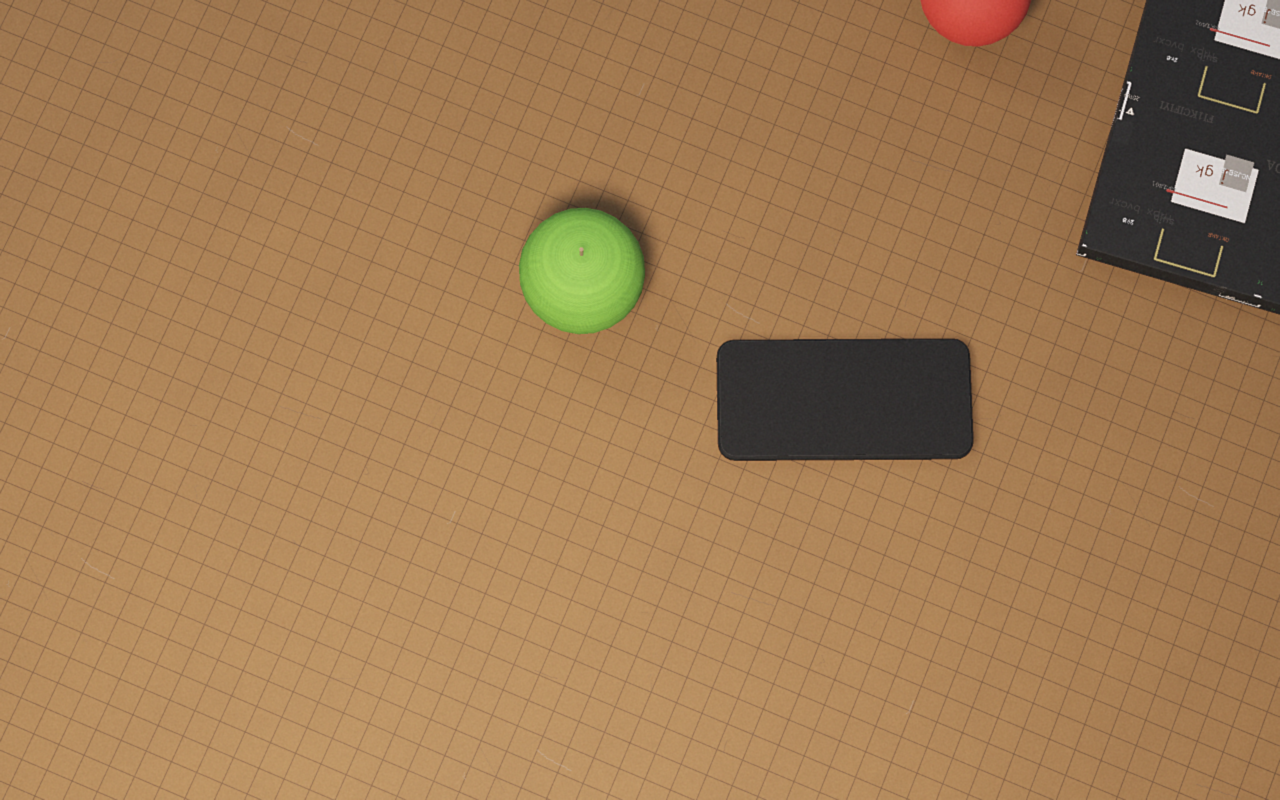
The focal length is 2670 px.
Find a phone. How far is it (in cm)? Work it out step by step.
Position in the image: (844, 399)
Opposite edges: (717, 400), (971, 398)
Apparent size = sqrt((971 - 717)^2 + (400 - 398)^2) = 254 px
Real size: about 15.9 cm
Distance from the camera = focal length * real size / apparent size = 2670 * 15.9 / 254 = 167.1 cm
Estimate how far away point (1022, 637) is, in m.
1.64
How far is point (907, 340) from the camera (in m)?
1.68
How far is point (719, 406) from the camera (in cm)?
166.3
